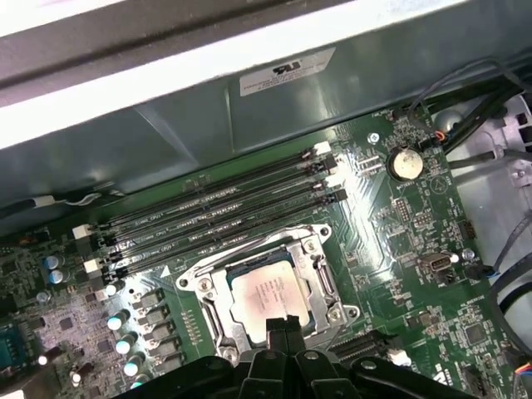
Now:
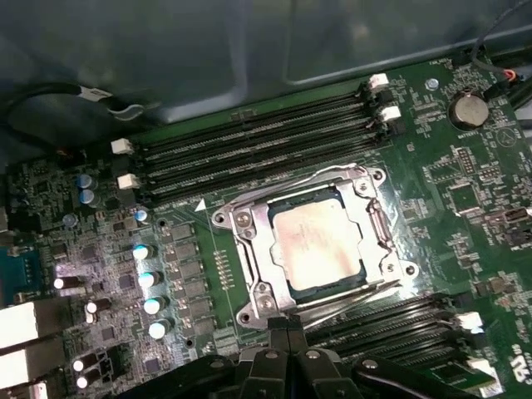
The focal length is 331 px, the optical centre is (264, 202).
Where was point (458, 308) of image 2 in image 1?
[390, 347]
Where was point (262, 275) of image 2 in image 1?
[225, 331]
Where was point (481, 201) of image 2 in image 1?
[415, 246]
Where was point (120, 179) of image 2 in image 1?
[85, 264]
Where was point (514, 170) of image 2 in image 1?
[444, 216]
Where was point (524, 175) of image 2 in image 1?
[452, 219]
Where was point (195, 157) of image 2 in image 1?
[155, 228]
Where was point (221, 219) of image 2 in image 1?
[185, 284]
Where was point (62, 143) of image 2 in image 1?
[24, 228]
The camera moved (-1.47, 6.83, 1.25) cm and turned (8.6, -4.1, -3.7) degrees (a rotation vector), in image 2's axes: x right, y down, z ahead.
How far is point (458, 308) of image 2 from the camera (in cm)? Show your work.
In image 1: (390, 347)
Lens distortion: small
With the camera's turn undone = (390, 347) rotated by (-8.6, 4.1, 3.7) degrees = (418, 427)
Shift in y = 427 - 308 = 119 px
Pixels from centre = 427 - 202 = 225 px
Depth = (focal length * move down - pixels from centre * move ahead) / shift = (331 * 6.83 - 225 * 1.25) / 119 = (2260.73 - 281.25) / 119 = 1979.48 / 119 = 16.6 cm
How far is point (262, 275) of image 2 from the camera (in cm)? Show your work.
In image 1: (225, 331)
Lens distortion: small
With the camera's turn undone = (225, 331) rotated by (-8.6, 4.1, 3.7) degrees = (236, 389)
Shift in y = 389 - 275 = 114 px
Pixels from centre = 389 - 202 = 187 px
Depth = (focal length * move down - pixels from centre * move ahead) / shift = (331 * 6.83 - 187 * 1.25) / 114 = (2260.73 - 233.75) / 114 = 2026.98 / 114 = 17.8 cm
